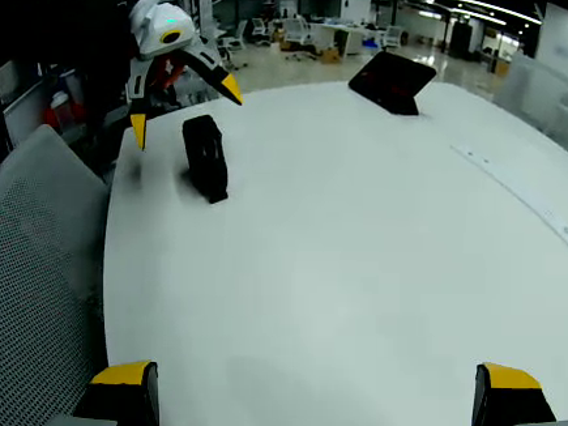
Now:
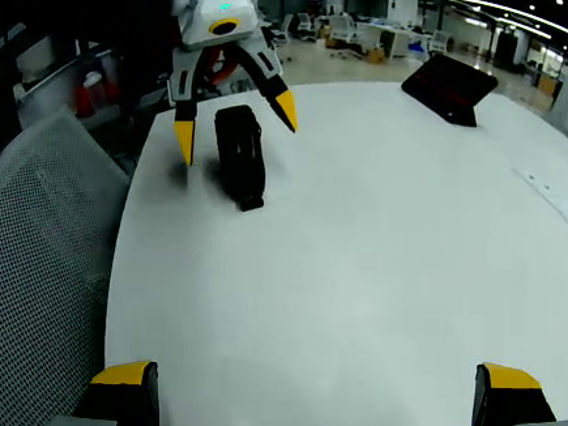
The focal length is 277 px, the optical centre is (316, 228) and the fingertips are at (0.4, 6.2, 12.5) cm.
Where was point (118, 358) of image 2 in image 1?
[117, 359]
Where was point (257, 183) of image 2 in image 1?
[221, 179]
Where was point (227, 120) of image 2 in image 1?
[193, 129]
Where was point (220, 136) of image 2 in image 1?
[187, 143]
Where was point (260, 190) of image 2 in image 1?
[223, 184]
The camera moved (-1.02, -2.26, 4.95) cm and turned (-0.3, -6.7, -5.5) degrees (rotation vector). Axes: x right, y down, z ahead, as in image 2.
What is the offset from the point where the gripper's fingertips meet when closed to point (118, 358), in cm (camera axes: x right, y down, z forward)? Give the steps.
Same point in image 1: (117, 359)
Lens distortion: too large to triangulate
Depth ≈ 15.6 cm
Right of the camera ≈ -15.3 cm
Down from the camera ≈ 10.0 cm
From the fingertips = (right, down, depth) - fingertips = (-15.3, 10.0, 15.6) - (0.4, 6.2, 12.5) = (-15.7, 3.8, 3.1) cm
Between the fingers? no
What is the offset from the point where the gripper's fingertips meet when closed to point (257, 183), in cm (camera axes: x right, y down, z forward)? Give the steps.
Same point in image 1: (221, 179)
Lens distortion: too large to triangulate
Depth ≈ 27.6 cm
Right of the camera ≈ -6.0 cm
Down from the camera ≈ -4.6 cm
From the fingertips = (right, down, depth) - fingertips = (-6.0, -4.6, 27.6) - (0.4, 6.2, 12.5) = (-6.4, -10.8, 15.1) cm
Between the fingers? no
